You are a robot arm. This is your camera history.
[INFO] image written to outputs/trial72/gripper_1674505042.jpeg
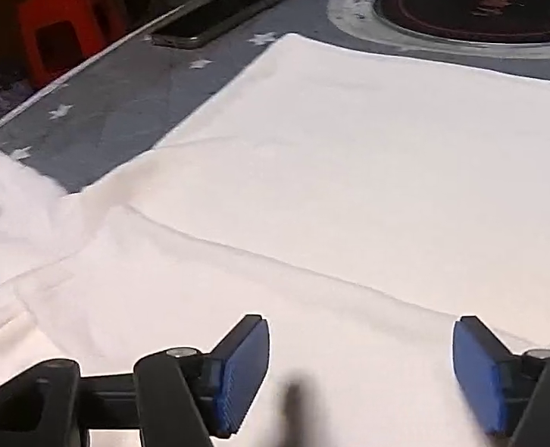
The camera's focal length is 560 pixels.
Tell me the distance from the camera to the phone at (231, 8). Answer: Approx. 525 mm
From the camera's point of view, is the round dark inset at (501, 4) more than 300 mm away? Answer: Yep
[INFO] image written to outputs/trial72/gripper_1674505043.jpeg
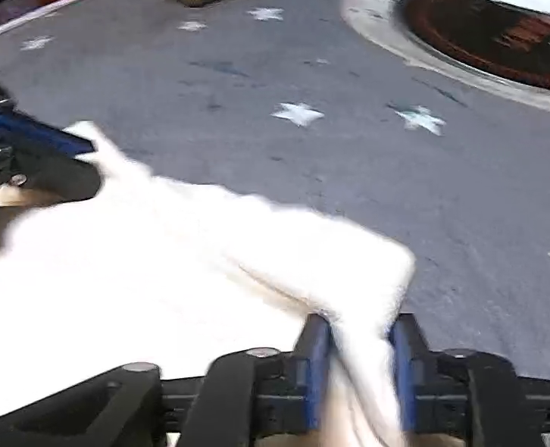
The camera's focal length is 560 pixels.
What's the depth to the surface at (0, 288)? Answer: Approx. 190 mm
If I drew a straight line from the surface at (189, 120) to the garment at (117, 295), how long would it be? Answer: Approx. 147 mm
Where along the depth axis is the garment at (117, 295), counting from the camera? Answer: Approx. 187 mm
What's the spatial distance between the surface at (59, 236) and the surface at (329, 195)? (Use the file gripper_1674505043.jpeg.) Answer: Approx. 121 mm
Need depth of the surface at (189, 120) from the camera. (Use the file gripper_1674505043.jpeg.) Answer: Approx. 308 mm
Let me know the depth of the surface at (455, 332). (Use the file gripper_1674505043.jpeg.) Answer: Approx. 198 mm
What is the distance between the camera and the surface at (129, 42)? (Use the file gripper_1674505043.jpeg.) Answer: Approx. 389 mm
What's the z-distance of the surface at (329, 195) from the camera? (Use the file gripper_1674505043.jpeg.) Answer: Approx. 257 mm
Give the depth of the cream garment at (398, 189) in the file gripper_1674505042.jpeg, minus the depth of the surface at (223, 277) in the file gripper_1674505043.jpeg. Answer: 72 mm
